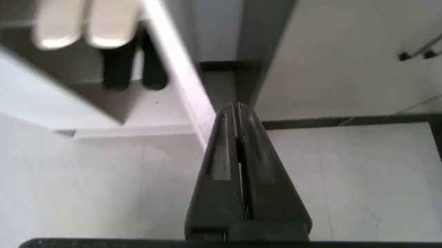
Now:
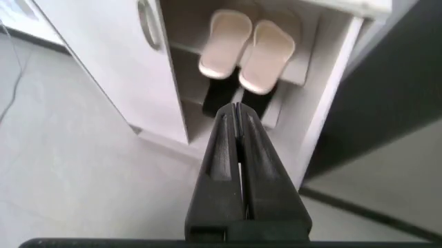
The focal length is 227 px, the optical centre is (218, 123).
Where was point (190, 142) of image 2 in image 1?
[123, 123]
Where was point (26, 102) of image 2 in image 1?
out of view
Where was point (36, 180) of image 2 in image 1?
out of view
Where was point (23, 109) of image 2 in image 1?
out of view
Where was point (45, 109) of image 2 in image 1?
out of view
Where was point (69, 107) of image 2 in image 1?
out of view
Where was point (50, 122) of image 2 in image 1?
out of view
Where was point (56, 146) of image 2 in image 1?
out of view
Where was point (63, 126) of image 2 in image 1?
out of view
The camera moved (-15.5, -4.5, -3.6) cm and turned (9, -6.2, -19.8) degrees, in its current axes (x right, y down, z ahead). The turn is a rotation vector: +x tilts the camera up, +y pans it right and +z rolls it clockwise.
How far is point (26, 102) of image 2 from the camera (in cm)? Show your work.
Match in image 1: out of view, so can't triangulate
Estimated depth: about 106.8 cm
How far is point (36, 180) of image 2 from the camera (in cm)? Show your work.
Match in image 1: out of view, so can't triangulate
Estimated depth: about 93.3 cm
